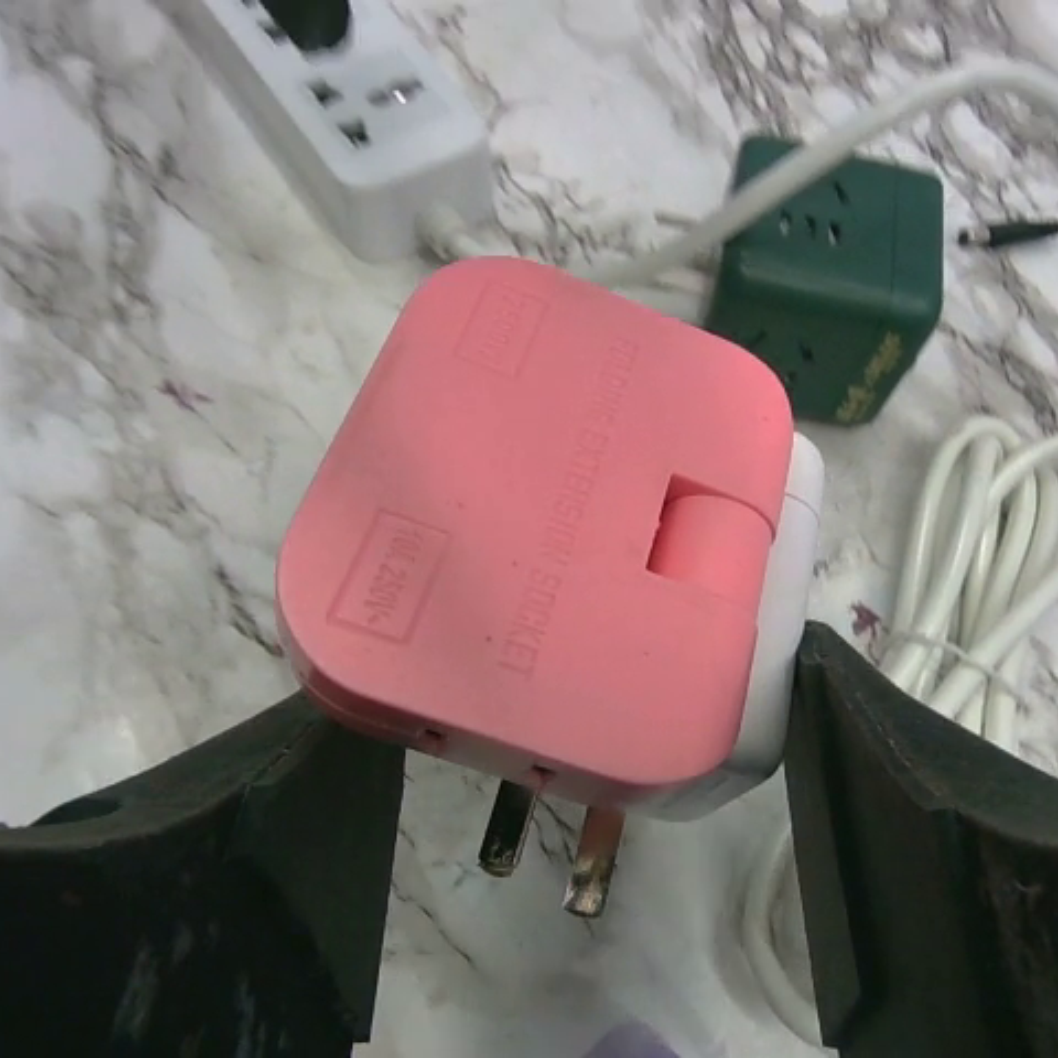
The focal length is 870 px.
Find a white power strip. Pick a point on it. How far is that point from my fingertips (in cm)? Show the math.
Where the fingertips would meet: pixel (616, 648), depth ≈ 14.9 cm
White power strip: pixel (366, 122), depth ≈ 25.0 cm
Forward = object depth - fingertip depth = 25.0 - 14.9 = 10.1 cm
Right of the fingertips ≈ -7.7 cm
Down from the fingertips ≈ -14.0 cm
Distance = sqrt(forward^2 + right^2 + down^2) = sqrt(10.1^2 + (-7.7)^2 + (-14.0)^2) = 18.9 cm
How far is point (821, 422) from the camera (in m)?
0.263
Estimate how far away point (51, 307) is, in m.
0.246
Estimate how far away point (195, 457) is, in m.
0.232
